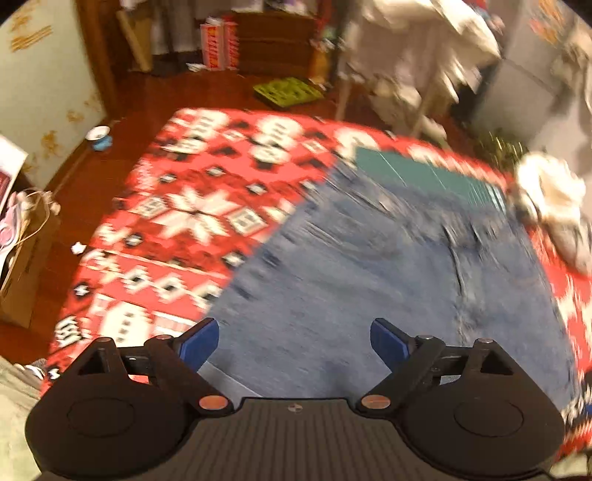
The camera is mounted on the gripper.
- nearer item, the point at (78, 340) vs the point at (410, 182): The point at (78, 340)
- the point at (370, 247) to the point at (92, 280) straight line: 12.8 in
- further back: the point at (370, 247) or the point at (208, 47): The point at (208, 47)
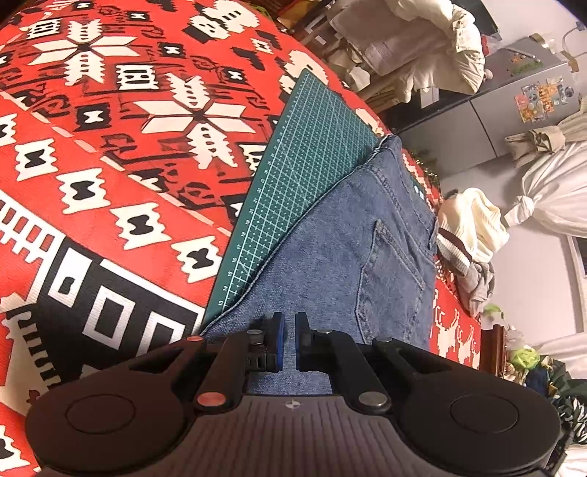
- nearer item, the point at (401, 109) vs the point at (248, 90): The point at (248, 90)
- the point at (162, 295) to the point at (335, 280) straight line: 5.3 in
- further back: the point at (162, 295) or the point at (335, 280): The point at (335, 280)
